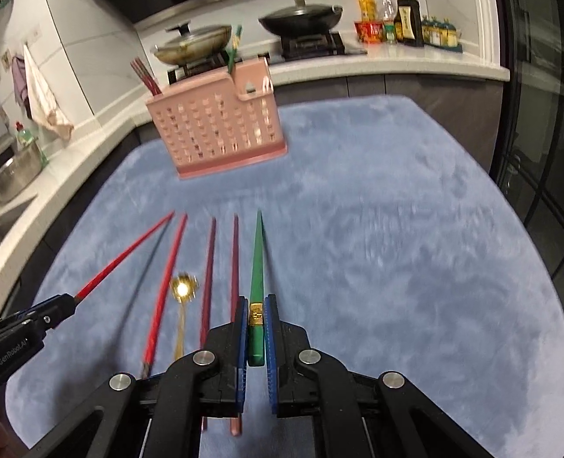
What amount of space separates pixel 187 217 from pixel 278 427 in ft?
0.900

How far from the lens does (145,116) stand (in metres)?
0.721

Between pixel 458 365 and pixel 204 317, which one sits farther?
pixel 204 317

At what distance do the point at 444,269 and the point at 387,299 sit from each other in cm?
6.6

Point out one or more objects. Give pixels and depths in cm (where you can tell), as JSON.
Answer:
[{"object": "blue mat", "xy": [386, 250], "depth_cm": 24.6}, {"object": "holder", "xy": [216, 129], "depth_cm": 36.7}, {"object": "green chopstick", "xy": [256, 259]}, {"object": "gold spoon", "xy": [183, 288], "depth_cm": 24.6}]

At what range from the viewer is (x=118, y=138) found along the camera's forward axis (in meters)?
0.652

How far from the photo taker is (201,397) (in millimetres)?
62

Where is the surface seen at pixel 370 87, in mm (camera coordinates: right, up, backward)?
(272, 421, -698)

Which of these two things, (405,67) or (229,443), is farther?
(405,67)

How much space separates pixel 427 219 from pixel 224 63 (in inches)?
38.57

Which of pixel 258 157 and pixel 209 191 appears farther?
pixel 258 157

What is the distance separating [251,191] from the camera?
0.354 metres

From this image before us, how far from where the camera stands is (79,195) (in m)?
0.498

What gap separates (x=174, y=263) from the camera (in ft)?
0.940

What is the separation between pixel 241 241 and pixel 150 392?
0.233 m

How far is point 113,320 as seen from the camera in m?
0.242

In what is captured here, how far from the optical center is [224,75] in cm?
31.0

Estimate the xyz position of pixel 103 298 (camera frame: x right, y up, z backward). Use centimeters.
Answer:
(-21.5, -8.3, -26.8)
